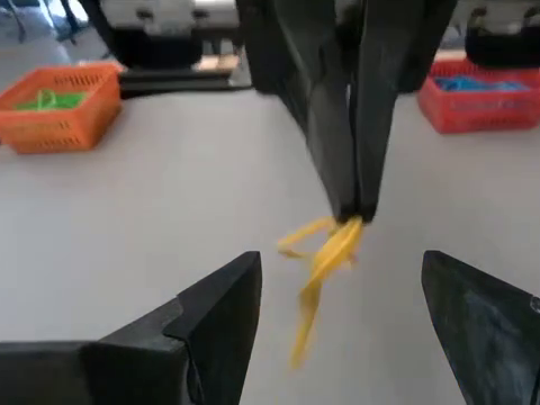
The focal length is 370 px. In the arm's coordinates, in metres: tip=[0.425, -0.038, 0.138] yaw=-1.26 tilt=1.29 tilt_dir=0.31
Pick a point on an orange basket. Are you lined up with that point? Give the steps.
Orange basket: at (41, 131)
Spot straight below the gripper: (341, 270)
Gap right in the picture ≈ -0.312 m
Gap up in the picture ≈ 0.300 m
Picture right, in the arm's axes = (cos(yaw), sin(yaw)) = (cos(-1.26), sin(-1.26)) = (0.306, -0.952)
Picture up, in the arm's axes = (-sin(yaw), cos(yaw)) = (0.952, 0.306)
Move = gap right × picture right + gap up × picture up = -0.312 × (0.306, -0.952) + 0.300 × (0.952, 0.306) = (0.190, 0.389) m
Target = tip + move = (0.425, -0.038) + (0.190, 0.389) = (0.615, 0.351) m
Distance to move = √(0.190² + 0.389²) = 0.433 m
Lined up (within 0.02 m)? 0.433 ≥ 0.02, so no
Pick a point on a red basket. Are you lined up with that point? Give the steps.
Red basket: at (460, 111)
Spot straight below the gripper: (341, 270)
Gap right in the picture ≈ 0.164 m
Gap up in the picture ≈ 0.325 m
Picture right, in the arm's axes = (cos(yaw), sin(yaw)) = (cos(-1.26), sin(-1.26)) = (0.306, -0.952)
Picture up, in the arm's axes = (-sin(yaw), cos(yaw)) = (0.952, 0.306)
Move = gap right × picture right + gap up × picture up = 0.164 × (0.306, -0.952) + 0.325 × (0.952, 0.306) = (0.360, -0.057) m
Target = tip + move = (0.425, -0.038) + (0.360, -0.057) = (0.785, -0.095) m
Distance to move = √(0.360² + (-0.057)²) = 0.364 m
Lined up (within 0.02 m)? 0.364 ≥ 0.02, so no
